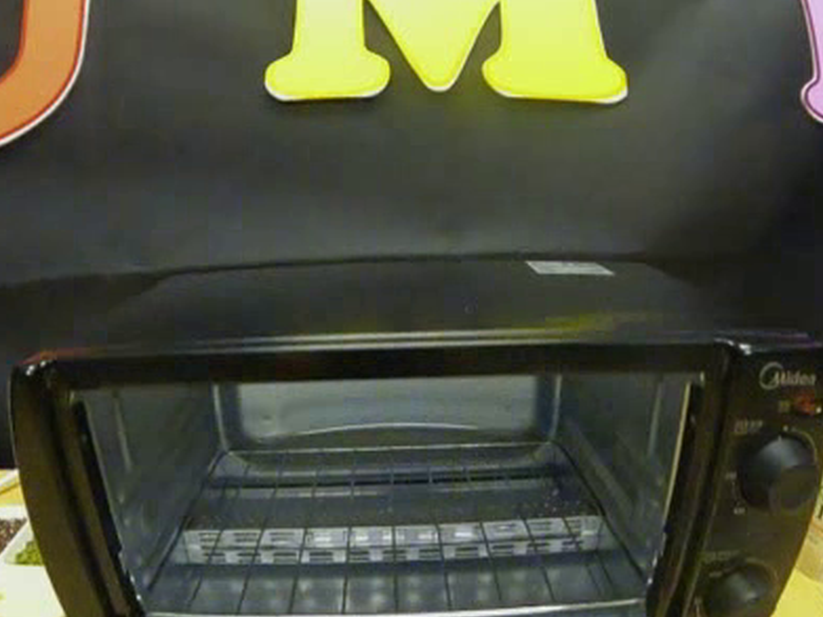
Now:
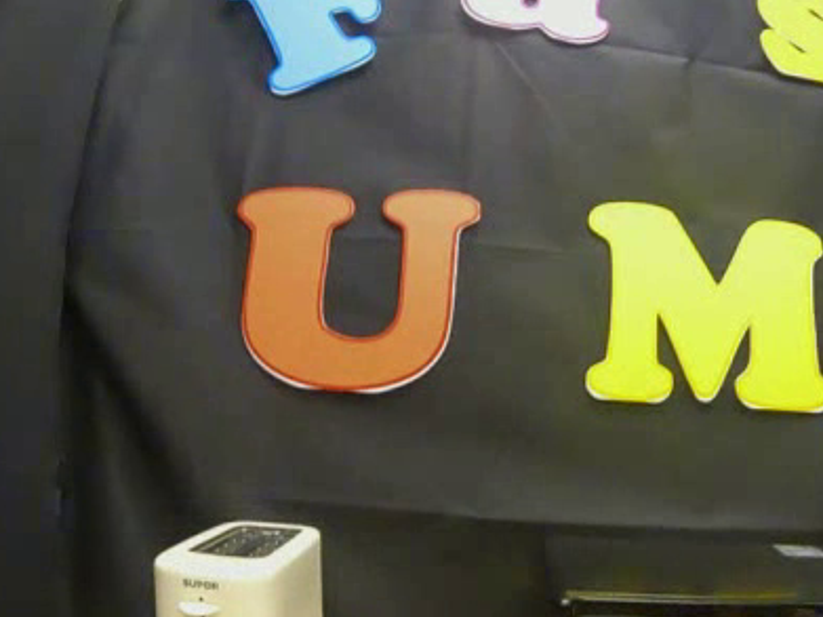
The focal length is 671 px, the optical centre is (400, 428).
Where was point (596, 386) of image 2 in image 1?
[280, 85]
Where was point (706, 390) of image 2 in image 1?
[439, 78]
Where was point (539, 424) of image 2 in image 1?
[211, 145]
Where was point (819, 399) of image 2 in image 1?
[609, 87]
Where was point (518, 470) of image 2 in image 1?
[180, 214]
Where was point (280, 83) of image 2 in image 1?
out of view
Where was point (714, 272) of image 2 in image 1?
out of view
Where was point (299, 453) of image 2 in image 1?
out of view
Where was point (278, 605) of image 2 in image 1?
out of view
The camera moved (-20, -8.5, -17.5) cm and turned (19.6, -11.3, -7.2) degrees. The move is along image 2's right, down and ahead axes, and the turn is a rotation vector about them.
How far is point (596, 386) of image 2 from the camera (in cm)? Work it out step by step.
Match in image 1: (280, 85)
Lens distortion: too large to triangulate
Estimated depth ≈ 77.1 cm
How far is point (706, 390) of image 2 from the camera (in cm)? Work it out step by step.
Match in image 1: (439, 78)
Lens distortion: too large to triangulate
Estimated depth ≈ 75.1 cm
